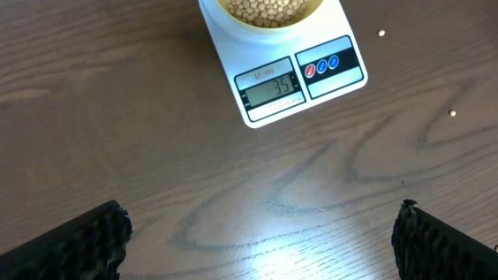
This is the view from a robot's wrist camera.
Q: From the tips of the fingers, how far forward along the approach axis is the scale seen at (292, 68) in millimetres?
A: 243
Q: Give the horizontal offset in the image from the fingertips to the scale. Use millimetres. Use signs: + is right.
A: 32
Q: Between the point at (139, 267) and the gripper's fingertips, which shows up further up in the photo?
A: the gripper's fingertips
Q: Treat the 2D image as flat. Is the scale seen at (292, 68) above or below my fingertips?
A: above
